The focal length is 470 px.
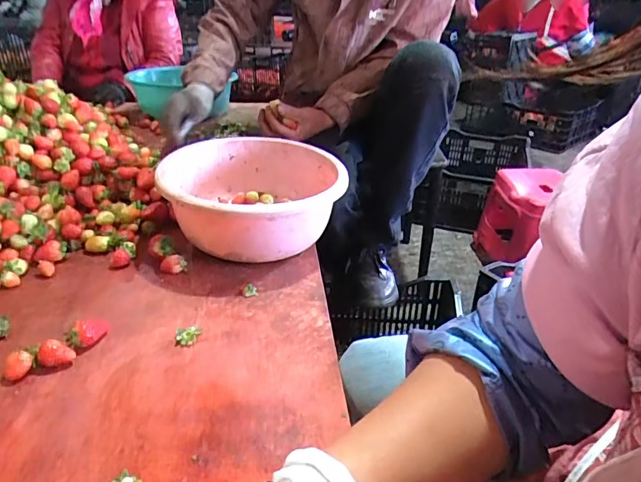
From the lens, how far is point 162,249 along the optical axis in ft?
2.06

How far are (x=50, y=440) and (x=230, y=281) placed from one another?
26.9 centimetres

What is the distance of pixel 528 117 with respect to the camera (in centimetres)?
243.0

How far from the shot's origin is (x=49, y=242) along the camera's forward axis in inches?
24.74

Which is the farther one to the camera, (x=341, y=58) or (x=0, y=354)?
(x=341, y=58)

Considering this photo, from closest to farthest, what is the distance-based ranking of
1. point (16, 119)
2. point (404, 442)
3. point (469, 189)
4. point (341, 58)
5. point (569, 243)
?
point (569, 243) < point (404, 442) < point (16, 119) < point (341, 58) < point (469, 189)

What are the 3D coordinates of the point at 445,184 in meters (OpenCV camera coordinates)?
(0.423, -0.189, 1.590)

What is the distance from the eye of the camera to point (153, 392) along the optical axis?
1.461 feet

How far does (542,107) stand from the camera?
247.8cm

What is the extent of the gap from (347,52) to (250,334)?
0.69 meters

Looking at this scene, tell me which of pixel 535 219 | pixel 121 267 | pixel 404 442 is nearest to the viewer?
pixel 404 442

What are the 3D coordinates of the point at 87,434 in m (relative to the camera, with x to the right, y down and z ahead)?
(-0.197, 0.163, 0.398)

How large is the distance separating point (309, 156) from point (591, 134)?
2.31 metres

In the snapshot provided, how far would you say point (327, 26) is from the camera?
0.99 metres

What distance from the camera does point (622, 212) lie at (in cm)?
23.3

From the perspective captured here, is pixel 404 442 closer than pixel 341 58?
Yes

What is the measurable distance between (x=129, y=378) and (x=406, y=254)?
1.18 m

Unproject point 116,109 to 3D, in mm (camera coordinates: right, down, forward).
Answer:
(-531, -343, 1227)

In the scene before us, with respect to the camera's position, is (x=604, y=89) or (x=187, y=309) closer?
(x=187, y=309)

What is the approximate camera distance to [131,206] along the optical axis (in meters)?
0.71

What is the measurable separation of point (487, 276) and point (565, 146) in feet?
5.50

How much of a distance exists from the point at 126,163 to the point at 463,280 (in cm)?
101.8

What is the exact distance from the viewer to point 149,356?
0.49 meters
